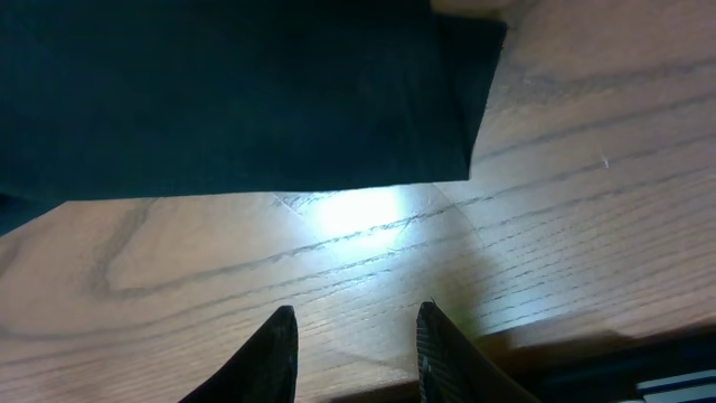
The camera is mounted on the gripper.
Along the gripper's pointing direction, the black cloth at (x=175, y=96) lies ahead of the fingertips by 3 inches.
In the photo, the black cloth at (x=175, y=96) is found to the left of the gripper.
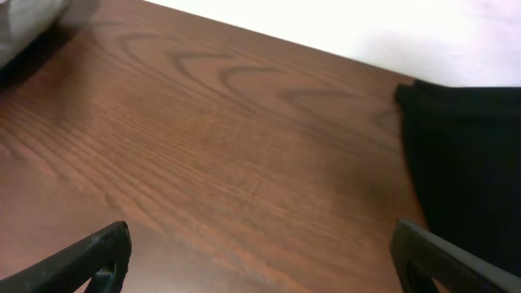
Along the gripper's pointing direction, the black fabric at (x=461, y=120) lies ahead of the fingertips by 11 inches.
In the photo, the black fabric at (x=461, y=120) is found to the right of the gripper.
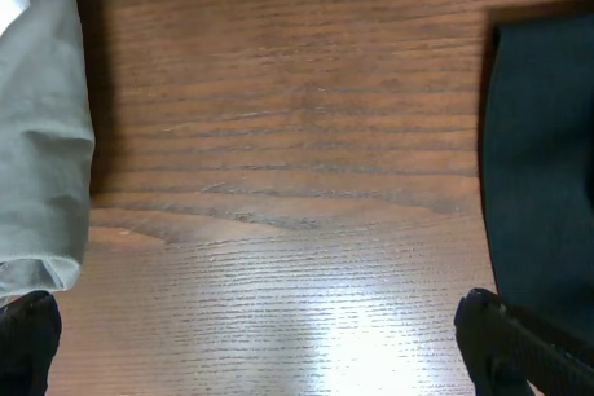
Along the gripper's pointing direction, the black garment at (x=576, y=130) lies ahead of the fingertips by 6 inches.
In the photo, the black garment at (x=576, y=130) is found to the right of the gripper.
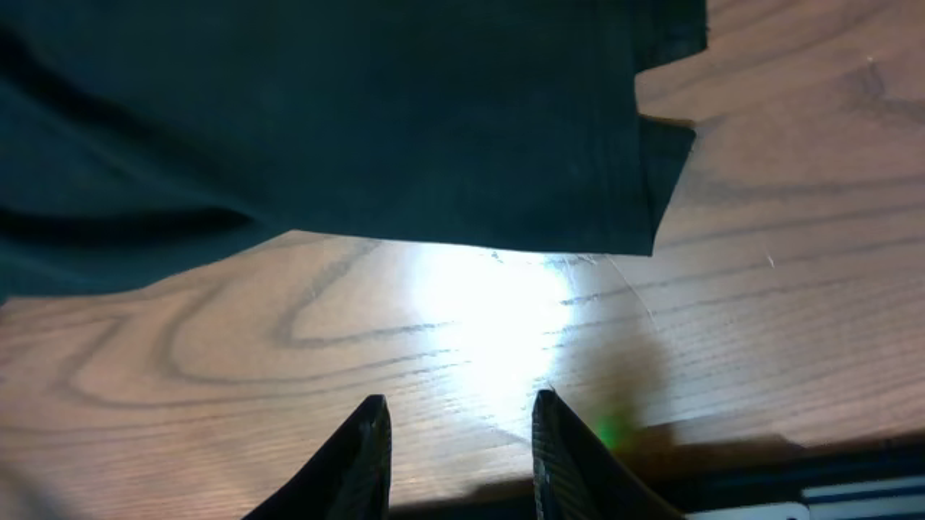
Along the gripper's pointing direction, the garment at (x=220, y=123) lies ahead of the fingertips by 7 inches.
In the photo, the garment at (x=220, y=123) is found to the left of the gripper.
